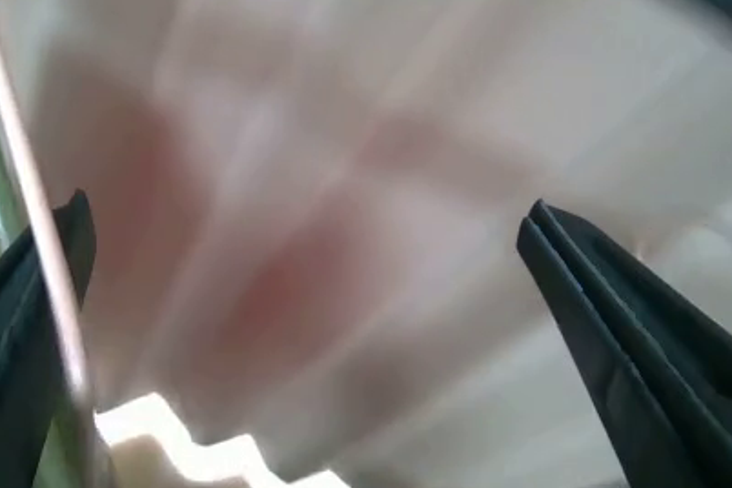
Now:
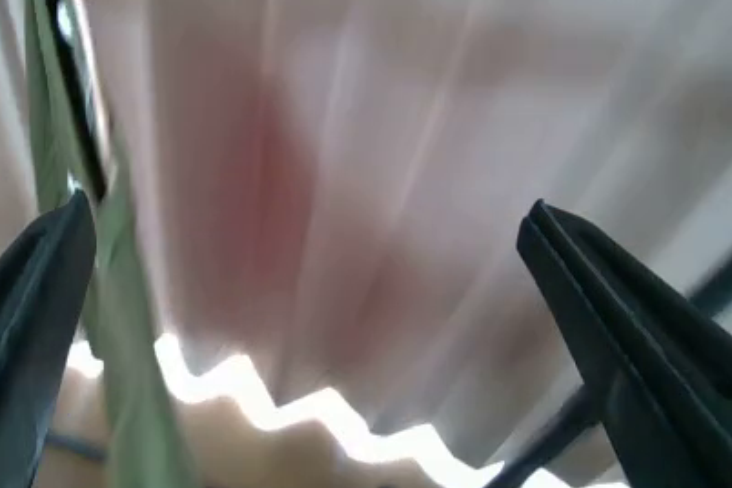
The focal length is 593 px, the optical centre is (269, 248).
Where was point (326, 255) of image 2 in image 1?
[189, 290]
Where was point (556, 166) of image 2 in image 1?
[437, 258]
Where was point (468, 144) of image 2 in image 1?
[360, 219]
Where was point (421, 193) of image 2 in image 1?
[301, 253]
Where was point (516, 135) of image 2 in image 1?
[406, 221]
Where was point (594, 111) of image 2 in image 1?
[483, 216]
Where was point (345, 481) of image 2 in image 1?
out of view
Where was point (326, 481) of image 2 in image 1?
out of view
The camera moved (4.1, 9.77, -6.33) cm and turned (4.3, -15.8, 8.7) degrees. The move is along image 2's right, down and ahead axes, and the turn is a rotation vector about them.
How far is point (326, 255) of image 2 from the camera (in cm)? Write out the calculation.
In image 1: (189, 290)
Lens distortion: small
With the camera's turn undone = (189, 290) rotated by (-4.3, 15.8, -8.7) degrees = (364, 335)
Parallax in y = 335 − 255 = 80 px
Pixels from centre = 335 − 248 = 87 px
Depth = (focal length × move down − pixels from centre × move ahead) ÷ parallax = (593 × 9.77 − 87 × (-6.33)) ÷ 80 = (5793.61 − (-550.71)) ÷ 80 = 6344.32 ÷ 80 = 79.3 cm
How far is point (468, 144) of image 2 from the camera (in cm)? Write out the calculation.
In image 1: (360, 219)
Lens distortion: small
With the camera's turn undone = (360, 219) rotated by (-4.3, 15.8, -8.7) degrees = (536, 235)
Parallax in y = 235 − 144 = 91 px
Pixels from centre = 235 − 248 = -13 px
Depth = (focal length × move down − pixels from centre × move ahead) ÷ parallax = (593 × 9.77 − (-13) × (-6.33)) ÷ 91 = (5793.61 − 82.29) ÷ 91 = 5711.32 ÷ 91 = 62.8 cm
